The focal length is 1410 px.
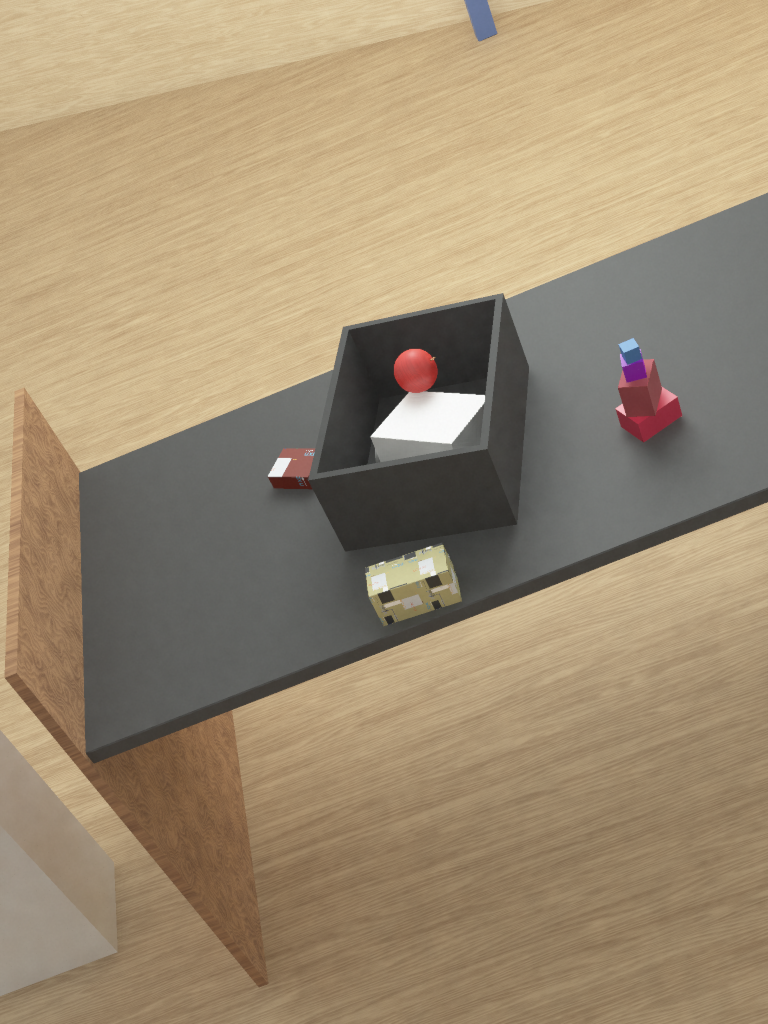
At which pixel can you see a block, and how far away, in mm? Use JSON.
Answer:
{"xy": [641, 392], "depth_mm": 2262}

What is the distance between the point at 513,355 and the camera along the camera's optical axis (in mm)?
2451

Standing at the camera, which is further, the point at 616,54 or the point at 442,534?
the point at 616,54

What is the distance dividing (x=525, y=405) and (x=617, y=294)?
320mm

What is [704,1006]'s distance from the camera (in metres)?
2.404

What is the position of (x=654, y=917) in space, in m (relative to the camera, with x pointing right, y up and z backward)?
(0.488, -0.732, -2.550)

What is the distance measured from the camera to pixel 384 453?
93.69 inches

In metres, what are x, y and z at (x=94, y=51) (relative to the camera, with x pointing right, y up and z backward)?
(-1.204, 1.916, -5.879)

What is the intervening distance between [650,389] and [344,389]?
53.4cm

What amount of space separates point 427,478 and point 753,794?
95.6 cm

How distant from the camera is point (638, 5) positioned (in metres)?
5.059

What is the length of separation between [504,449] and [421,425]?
0.154 meters

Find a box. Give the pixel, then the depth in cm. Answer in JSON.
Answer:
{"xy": [292, 469], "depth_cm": 253.2}

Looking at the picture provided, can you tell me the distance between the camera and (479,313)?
8.112ft

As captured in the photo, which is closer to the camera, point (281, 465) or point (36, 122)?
point (281, 465)

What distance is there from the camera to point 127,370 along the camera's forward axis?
4.487 meters

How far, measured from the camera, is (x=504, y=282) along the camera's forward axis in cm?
412.2

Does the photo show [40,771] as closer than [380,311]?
Yes

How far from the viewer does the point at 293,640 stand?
2.269m
